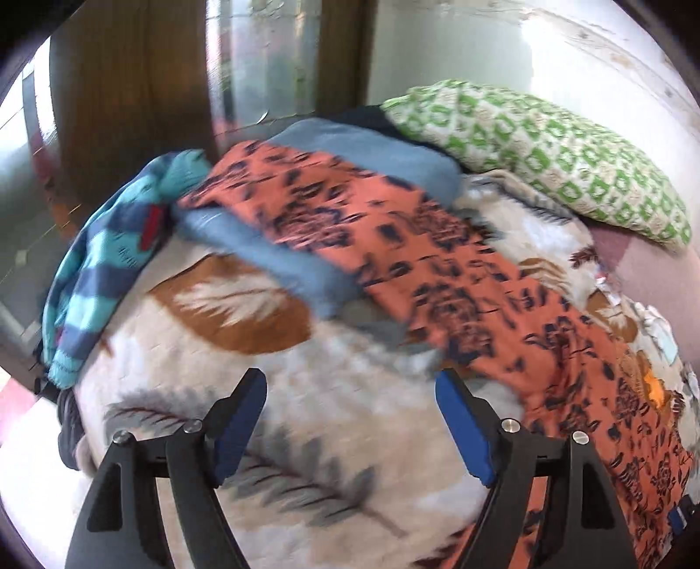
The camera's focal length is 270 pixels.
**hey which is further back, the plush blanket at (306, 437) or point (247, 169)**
point (247, 169)

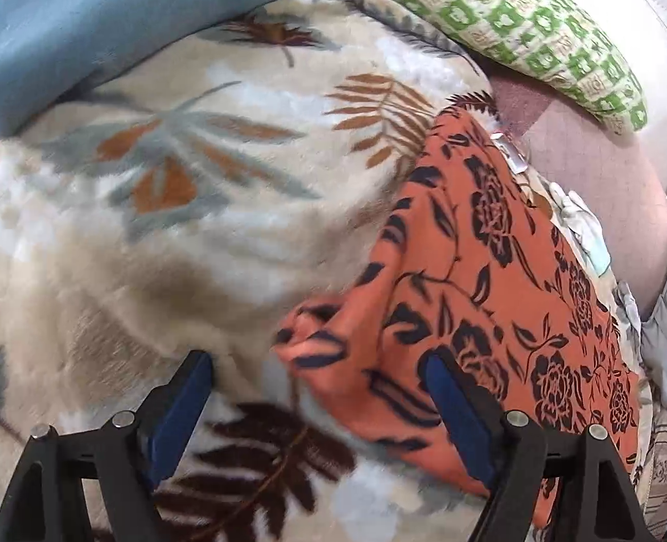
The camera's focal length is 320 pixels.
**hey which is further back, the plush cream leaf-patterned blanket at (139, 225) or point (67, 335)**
the plush cream leaf-patterned blanket at (139, 225)

